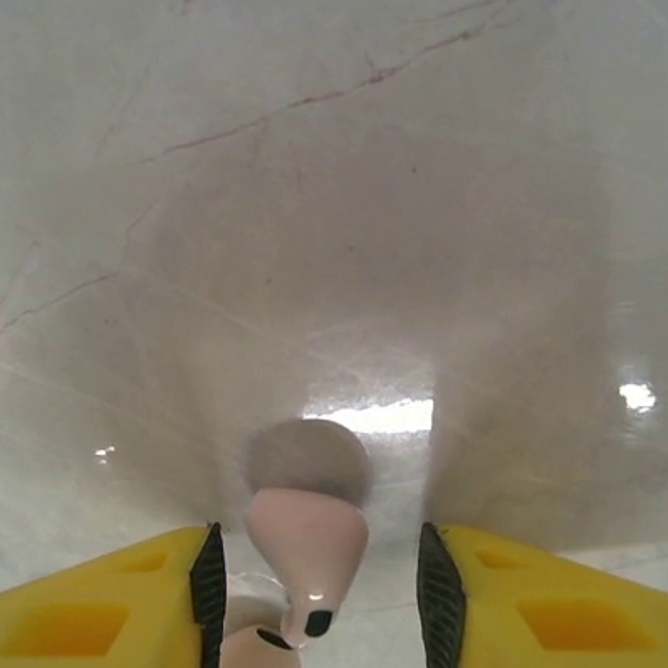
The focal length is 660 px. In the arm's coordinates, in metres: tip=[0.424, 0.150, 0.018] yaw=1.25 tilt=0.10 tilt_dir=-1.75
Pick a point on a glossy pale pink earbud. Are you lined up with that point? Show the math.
Glossy pale pink earbud: at (304, 532)
Spot straight below the gripper: (319, 559)
Gap right in the picture ≈ -0.002 m
Gap up in the picture ≈ 0.009 m
Picture right, in the arm's axes = (cos(yaw), sin(yaw)) = (cos(1.25), sin(1.25)) = (0.315, 0.949)
Picture up, in the arm's axes = (-sin(yaw), cos(yaw)) = (-0.949, 0.315)
Move = gap right · picture right + gap up · picture up = -0.002 · (0.315, 0.949) + 0.009 · (-0.949, 0.315) = (-0.009, 0.001) m
New position = tip + move = (0.424, 0.150) + (-0.009, 0.001) = (0.415, 0.151) m
Length of the move = √((-0.009)² + 0.001²) = 0.009 m
Lined up (within 0.02 m)? 0.009 < 0.02, so yes
